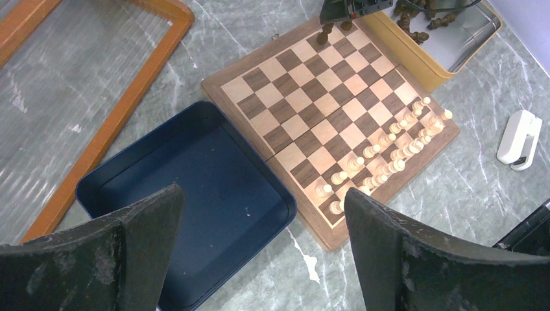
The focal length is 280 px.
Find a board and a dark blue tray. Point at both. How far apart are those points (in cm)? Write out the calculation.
Board: pixel (312, 98), depth ≈ 40.8 cm
Dark blue tray: pixel (193, 153), depth ≈ 38.0 cm
Offset in the image plane ≈ 18.3 cm
Depth offset = 40.8 − 38.0 = 2.8 cm
Straight-line distance = √(offset in the image plane² + depth offset²) = √(18.3² + 2.8²) = 18.5 cm
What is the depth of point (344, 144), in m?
0.396
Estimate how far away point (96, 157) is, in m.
0.337
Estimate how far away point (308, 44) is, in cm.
43.3
